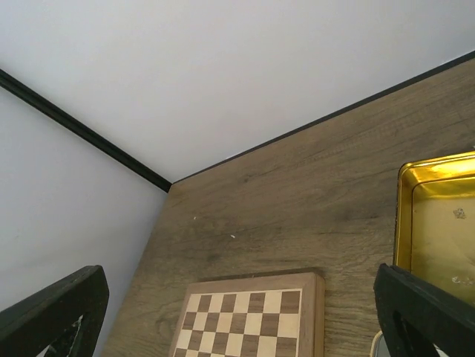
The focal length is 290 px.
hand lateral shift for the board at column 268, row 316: 4.1 cm to the right.
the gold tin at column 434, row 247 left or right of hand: Right.
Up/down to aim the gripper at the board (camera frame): Down.
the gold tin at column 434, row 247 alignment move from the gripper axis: 22.6 cm to the right, 14.1 cm down.
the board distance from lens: 41.1 cm.
